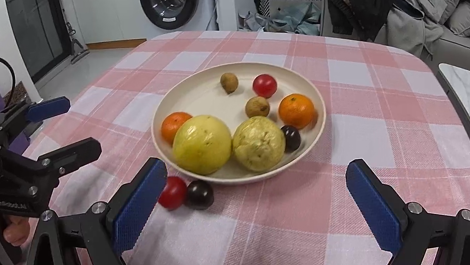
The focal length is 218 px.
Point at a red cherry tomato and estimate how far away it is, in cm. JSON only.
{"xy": [265, 85], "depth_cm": 27.3}
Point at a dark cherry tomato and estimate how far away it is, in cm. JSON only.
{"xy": [290, 137], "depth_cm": 20.4}
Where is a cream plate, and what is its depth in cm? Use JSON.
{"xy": [190, 98], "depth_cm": 29.1}
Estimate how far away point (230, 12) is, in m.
1.264
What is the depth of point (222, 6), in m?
1.246
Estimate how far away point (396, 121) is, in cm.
24.0
